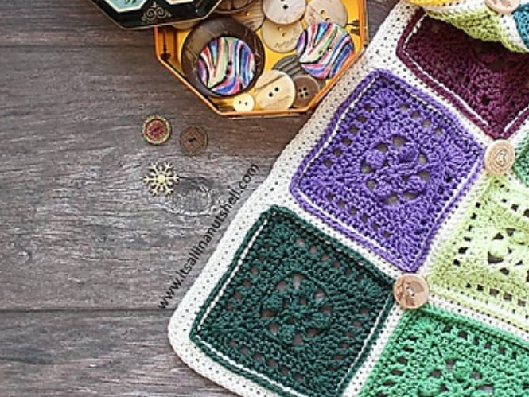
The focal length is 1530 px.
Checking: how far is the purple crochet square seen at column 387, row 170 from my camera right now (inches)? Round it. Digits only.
42
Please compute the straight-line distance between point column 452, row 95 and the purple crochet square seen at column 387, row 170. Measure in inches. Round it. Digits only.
3
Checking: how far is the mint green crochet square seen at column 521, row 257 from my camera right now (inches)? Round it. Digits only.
42
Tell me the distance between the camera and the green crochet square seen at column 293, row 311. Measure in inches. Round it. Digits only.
42
